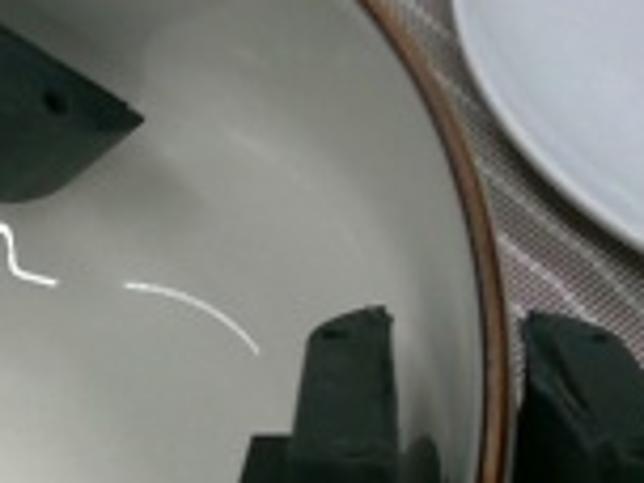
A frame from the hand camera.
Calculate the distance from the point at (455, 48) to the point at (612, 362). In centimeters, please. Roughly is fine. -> That's roughly 19 cm.
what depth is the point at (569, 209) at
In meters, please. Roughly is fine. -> Its depth is about 0.24 m.
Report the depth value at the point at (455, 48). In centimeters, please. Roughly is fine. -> I'd estimate 27 cm.
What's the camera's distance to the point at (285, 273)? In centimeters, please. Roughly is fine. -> The camera is 13 cm from the point at (285, 273).
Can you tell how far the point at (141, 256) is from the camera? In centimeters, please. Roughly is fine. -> Its depth is about 15 cm.
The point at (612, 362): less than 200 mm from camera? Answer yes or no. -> Yes
